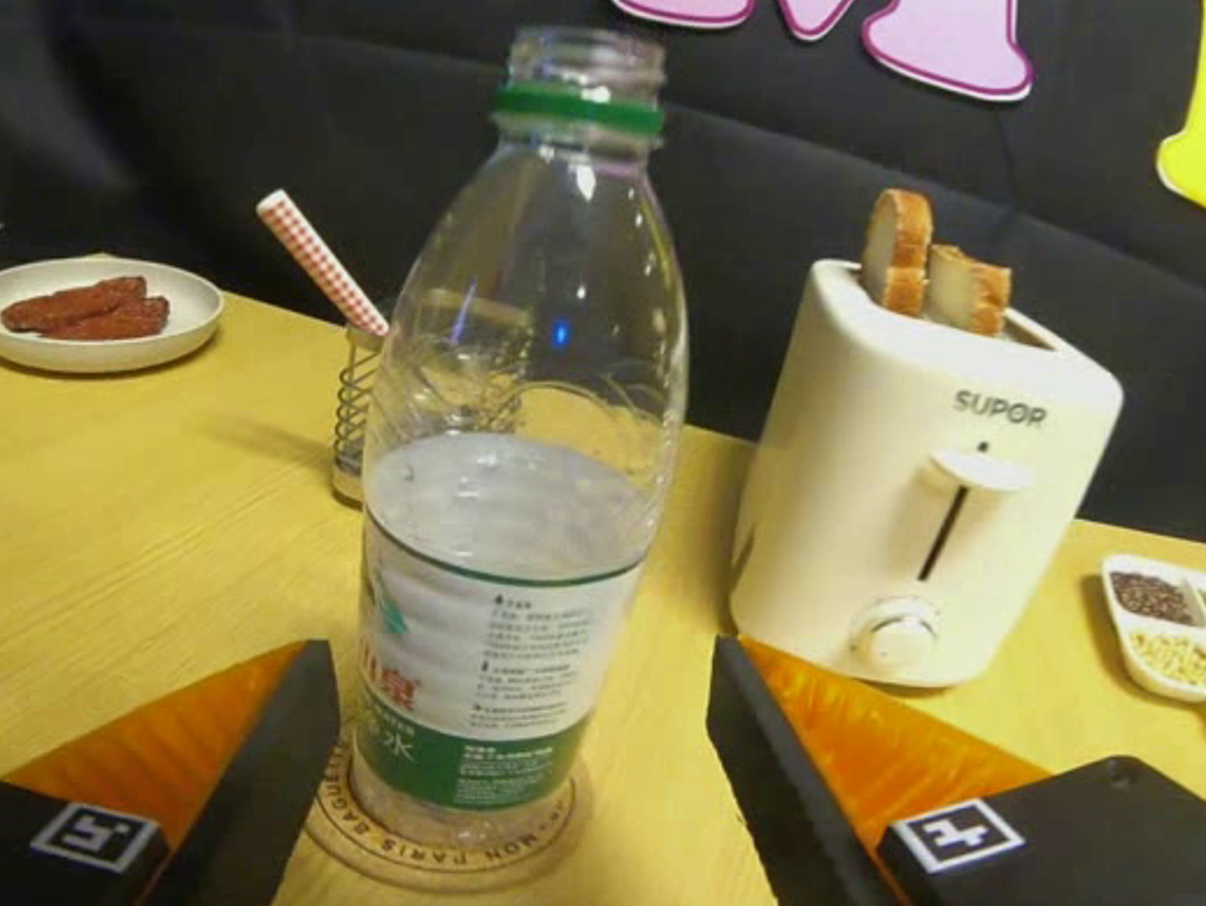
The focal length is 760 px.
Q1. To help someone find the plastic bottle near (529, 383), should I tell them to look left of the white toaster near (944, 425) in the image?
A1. yes

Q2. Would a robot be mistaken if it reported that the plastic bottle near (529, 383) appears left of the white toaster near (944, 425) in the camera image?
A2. no

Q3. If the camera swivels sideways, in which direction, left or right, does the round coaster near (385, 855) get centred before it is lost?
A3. left

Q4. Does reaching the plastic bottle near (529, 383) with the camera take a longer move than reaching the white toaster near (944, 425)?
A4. no

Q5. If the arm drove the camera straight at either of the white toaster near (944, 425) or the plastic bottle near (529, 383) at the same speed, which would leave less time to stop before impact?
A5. the plastic bottle

